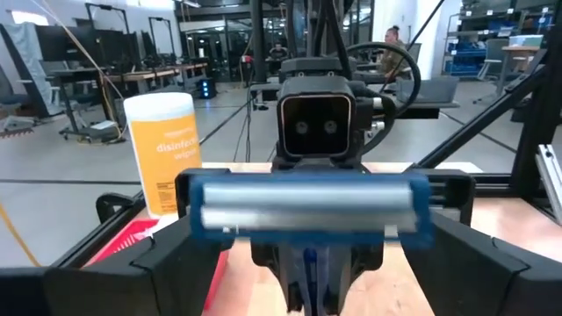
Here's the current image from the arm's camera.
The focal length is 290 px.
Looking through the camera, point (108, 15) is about 432 cm away.
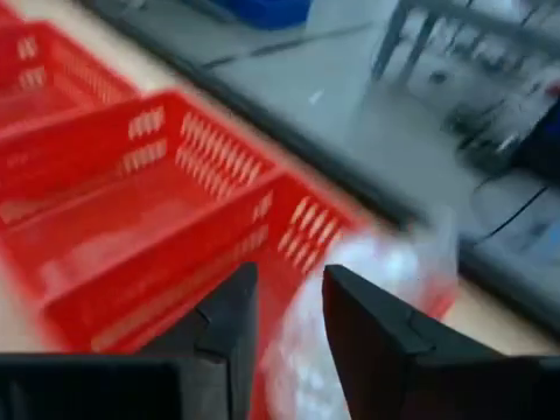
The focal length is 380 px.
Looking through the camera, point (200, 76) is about 38 cm away.
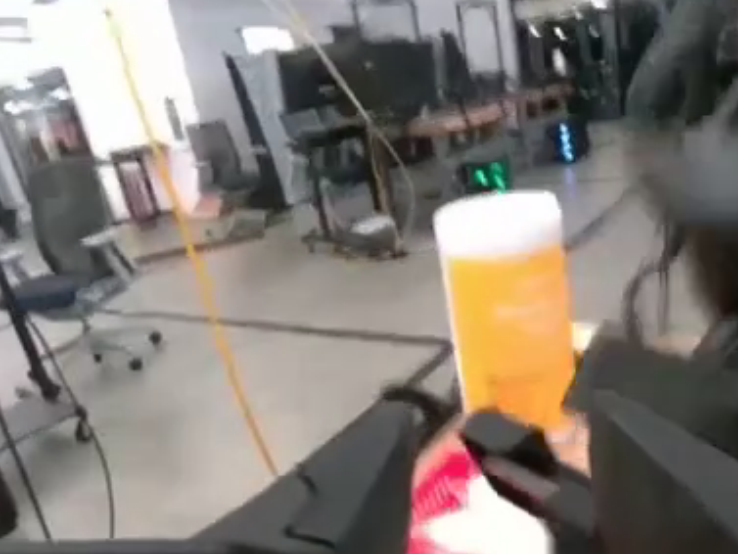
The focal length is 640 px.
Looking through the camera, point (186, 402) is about 290 cm away.
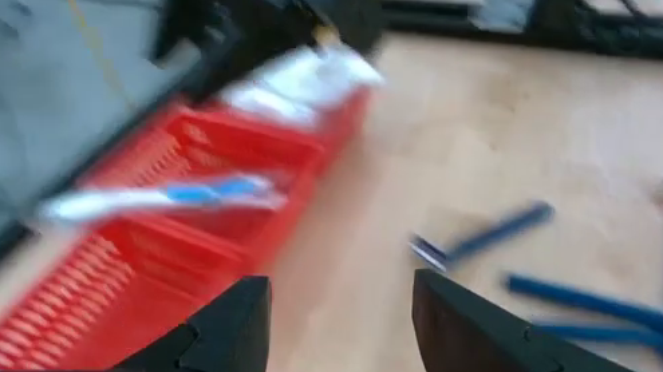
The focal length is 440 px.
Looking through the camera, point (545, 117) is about 44 cm away.
